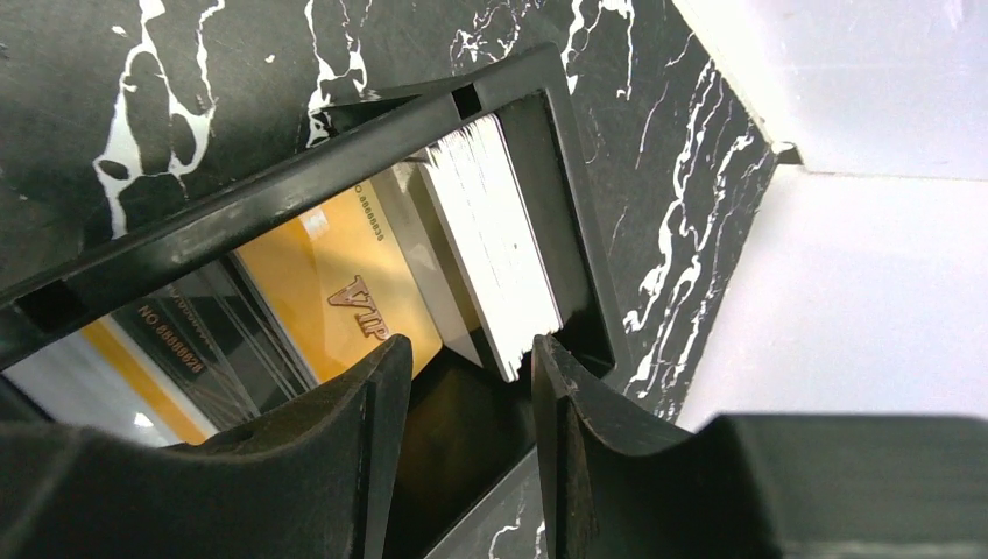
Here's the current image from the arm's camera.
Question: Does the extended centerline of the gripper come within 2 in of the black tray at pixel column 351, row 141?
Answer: No.

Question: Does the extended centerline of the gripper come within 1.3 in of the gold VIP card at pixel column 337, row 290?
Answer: No.

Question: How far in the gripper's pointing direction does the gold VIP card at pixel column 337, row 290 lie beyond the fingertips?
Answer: Approximately 1.0 in.

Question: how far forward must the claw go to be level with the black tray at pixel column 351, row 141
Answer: Approximately 0.3 in.

